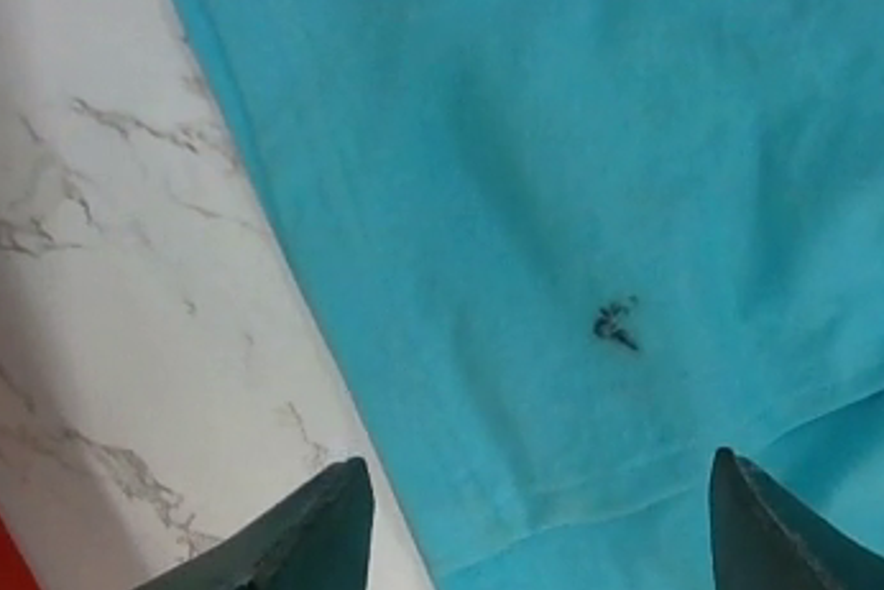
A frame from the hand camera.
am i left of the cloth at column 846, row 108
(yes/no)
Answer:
yes
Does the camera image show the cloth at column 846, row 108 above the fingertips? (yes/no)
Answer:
Yes.
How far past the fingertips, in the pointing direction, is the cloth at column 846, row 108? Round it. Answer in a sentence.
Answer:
The forward offset of the cloth at column 846, row 108 from the gripper's fingertips along the approach axis is 9 centimetres.
